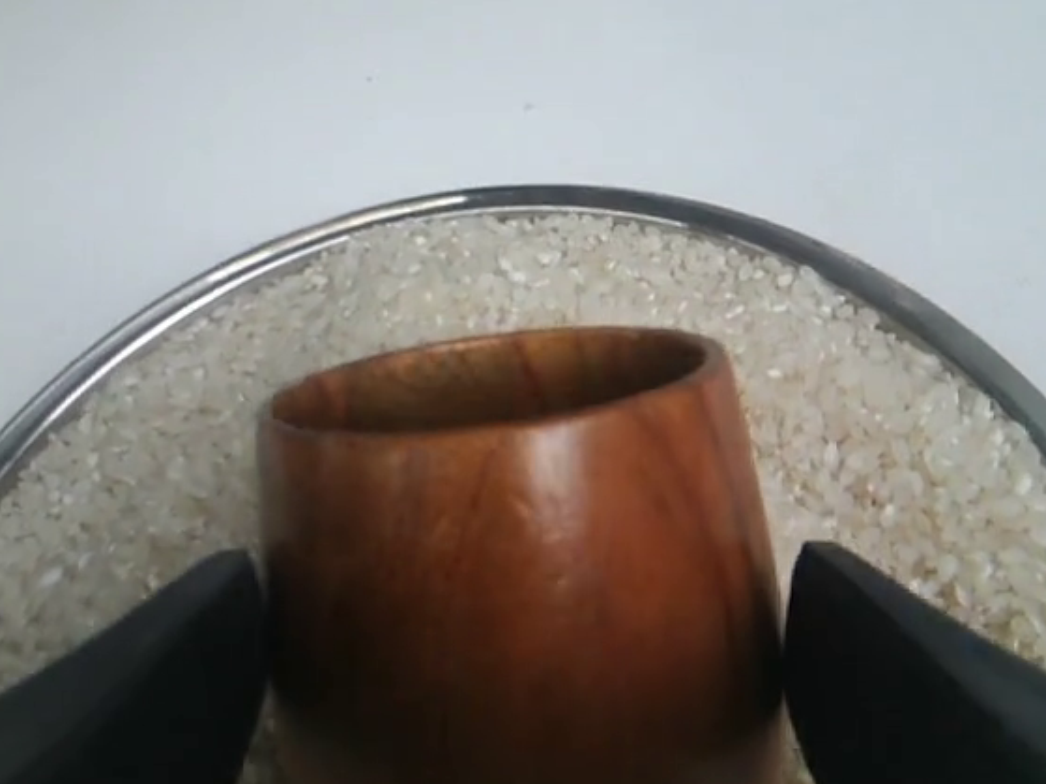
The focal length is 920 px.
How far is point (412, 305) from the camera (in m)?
0.197
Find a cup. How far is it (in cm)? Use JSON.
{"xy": [523, 588], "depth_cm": 9.4}
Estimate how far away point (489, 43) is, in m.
0.297
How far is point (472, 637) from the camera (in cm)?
9.5
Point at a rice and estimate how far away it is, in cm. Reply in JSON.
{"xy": [889, 459], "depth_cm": 17.0}
